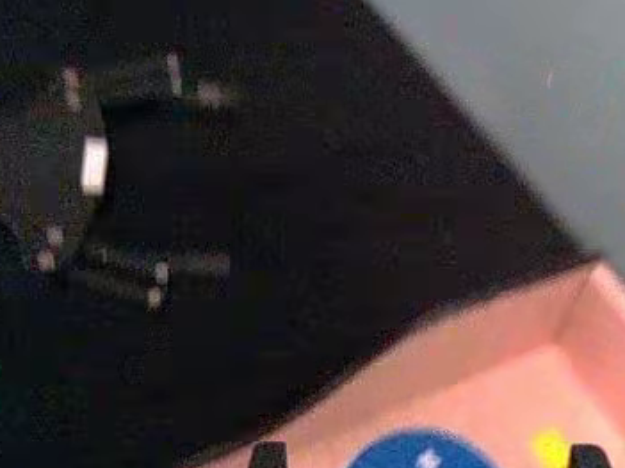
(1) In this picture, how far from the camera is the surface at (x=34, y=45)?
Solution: 589 millimetres
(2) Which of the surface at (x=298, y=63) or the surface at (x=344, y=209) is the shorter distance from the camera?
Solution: The surface at (x=344, y=209)
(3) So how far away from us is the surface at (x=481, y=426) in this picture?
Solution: 274 millimetres
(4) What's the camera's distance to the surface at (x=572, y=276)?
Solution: 258 millimetres
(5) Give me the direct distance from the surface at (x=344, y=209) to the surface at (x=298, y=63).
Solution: 169 millimetres
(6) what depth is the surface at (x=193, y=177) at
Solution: 487 millimetres
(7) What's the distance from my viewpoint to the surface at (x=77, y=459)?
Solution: 353 millimetres
